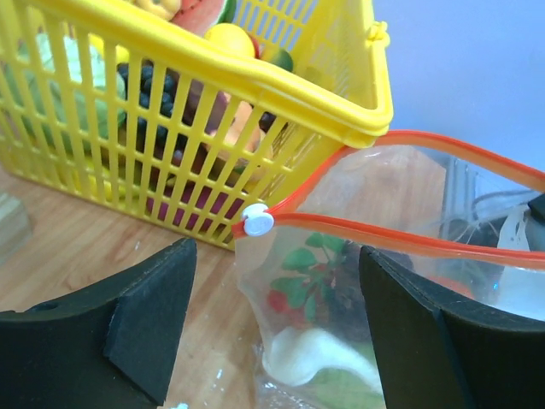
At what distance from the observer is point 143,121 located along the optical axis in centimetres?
25.7

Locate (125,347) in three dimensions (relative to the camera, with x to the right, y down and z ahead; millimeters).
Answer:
(-37, 36, 83)

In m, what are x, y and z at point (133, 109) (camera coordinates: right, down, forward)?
(-0.095, -0.065, 0.230)

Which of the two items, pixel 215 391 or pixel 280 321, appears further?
pixel 215 391

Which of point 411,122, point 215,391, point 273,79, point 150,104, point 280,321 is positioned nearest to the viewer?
point 273,79

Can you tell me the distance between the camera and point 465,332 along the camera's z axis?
2.47 inches

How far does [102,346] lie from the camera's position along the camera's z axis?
72mm

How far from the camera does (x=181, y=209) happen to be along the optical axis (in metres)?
0.349

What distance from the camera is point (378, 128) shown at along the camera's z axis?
199mm

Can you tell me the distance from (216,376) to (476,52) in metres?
0.693

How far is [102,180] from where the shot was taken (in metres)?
0.308

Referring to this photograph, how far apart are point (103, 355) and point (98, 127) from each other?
223 mm

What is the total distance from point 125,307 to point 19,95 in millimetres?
240

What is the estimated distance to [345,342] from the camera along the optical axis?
239 mm

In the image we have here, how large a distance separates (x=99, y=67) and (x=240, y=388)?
0.285 metres

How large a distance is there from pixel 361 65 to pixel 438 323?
0.241 meters

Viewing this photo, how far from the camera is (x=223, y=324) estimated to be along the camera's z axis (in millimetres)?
334

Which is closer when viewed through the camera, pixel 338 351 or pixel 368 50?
pixel 338 351

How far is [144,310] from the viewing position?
0.095 metres

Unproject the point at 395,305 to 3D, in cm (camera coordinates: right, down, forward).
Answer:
(3.7, 3.0, 9.9)

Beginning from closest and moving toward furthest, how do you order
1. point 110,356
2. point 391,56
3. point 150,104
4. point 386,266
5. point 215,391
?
point 110,356 < point 386,266 < point 150,104 < point 215,391 < point 391,56

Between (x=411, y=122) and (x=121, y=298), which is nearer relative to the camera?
(x=121, y=298)

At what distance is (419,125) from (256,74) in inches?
26.17
